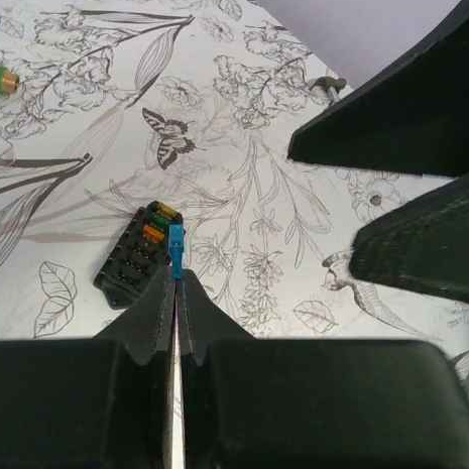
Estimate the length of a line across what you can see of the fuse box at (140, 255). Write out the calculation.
Physical size ≈ 10.2 cm
Edge pixels: (109, 303), (171, 208)
Size in pixels = √((171 − 109)² + (303 − 208)²) = 113 px
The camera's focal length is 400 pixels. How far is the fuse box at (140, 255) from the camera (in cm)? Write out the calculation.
Distance from the camera = focal length × physical size / size in pixels = 400 × 10.2 / 113 = 36.1 cm
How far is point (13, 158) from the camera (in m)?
0.385
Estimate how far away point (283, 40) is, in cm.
65.0
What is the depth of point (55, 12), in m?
0.513
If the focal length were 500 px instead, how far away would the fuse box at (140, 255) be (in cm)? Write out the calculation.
Distance from the camera = focal length × physical size / size in pixels = 500 × 10.2 / 113 = 45.1 cm
